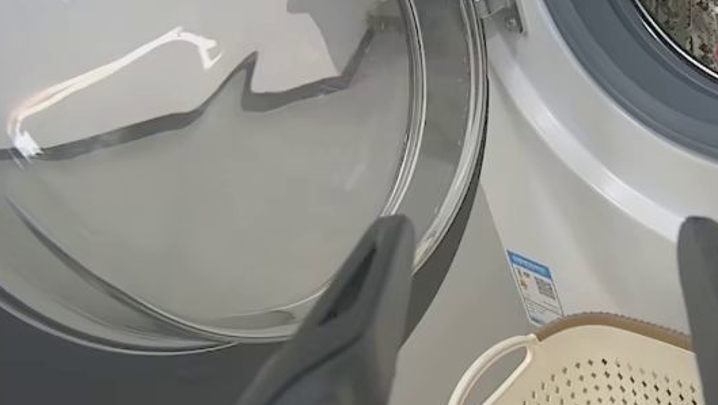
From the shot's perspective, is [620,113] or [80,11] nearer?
[80,11]

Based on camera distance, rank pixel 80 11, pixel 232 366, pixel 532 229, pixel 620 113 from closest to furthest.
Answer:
1. pixel 80 11
2. pixel 232 366
3. pixel 620 113
4. pixel 532 229

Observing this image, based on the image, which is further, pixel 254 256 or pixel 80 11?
pixel 254 256

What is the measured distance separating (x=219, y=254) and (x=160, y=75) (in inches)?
4.10

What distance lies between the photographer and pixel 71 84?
0.340 meters

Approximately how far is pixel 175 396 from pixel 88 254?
83 millimetres

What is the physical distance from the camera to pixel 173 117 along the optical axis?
38.1 cm

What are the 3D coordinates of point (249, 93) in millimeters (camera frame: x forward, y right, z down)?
(406, -62, -64)

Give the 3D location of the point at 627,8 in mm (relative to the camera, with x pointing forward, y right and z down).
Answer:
(452, 197, -143)

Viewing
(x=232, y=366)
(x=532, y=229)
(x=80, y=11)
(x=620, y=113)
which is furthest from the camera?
(x=532, y=229)

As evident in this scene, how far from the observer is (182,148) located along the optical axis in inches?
15.22

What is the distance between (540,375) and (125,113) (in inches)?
15.34

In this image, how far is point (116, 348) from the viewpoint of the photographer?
0.350 meters

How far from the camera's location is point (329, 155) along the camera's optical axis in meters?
0.442

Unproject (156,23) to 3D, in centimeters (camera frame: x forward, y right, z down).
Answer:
(36.4, -10.2, -9.3)

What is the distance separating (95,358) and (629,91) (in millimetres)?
350

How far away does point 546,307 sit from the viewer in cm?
67.8

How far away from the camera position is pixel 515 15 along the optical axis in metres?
0.484

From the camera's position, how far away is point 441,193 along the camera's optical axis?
0.473 metres

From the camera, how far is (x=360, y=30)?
1.431 ft

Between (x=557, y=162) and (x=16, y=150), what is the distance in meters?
0.362

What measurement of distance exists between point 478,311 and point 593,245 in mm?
280

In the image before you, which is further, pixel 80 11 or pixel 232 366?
pixel 232 366
